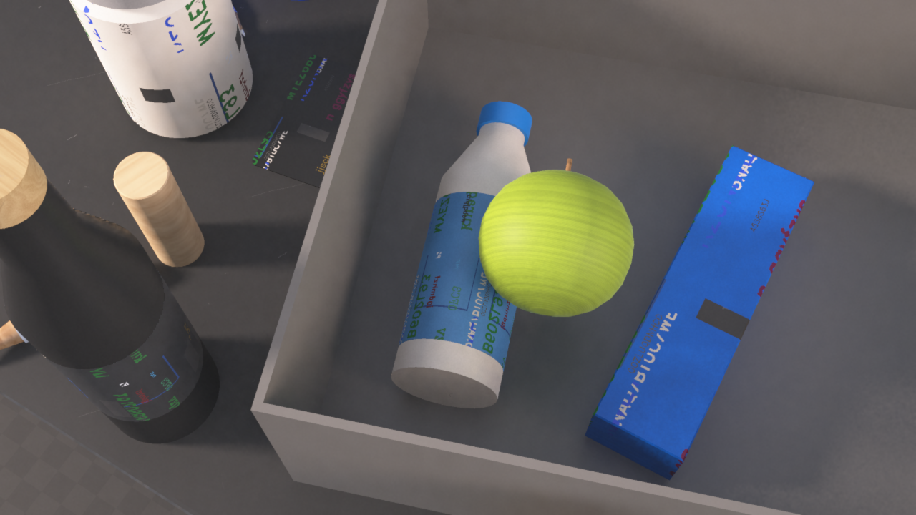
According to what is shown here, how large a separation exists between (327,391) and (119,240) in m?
0.17

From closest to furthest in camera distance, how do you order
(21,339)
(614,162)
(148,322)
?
(148,322)
(21,339)
(614,162)

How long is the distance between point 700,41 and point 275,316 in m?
0.29

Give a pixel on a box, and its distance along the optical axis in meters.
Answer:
[699, 314], 0.523 meters

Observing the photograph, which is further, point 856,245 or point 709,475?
point 856,245

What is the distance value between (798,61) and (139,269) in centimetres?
39.9

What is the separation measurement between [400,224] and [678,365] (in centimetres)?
17.9

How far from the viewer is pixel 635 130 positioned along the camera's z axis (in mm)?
617

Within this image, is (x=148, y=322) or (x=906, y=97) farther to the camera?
(x=906, y=97)

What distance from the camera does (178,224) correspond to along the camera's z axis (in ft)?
1.79

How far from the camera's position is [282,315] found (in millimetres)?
438

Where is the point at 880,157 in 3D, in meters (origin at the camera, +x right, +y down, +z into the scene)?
(0.250, -0.059, 0.608)

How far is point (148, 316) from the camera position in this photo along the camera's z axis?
0.43 metres

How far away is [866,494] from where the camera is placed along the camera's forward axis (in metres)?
0.52

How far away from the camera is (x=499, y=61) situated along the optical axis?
0.64 meters

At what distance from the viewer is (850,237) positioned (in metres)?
0.58

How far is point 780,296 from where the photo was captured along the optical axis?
1.866ft

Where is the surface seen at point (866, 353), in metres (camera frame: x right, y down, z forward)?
(0.221, 0.052, 0.554)

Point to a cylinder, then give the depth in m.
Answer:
(159,208), 0.522 m
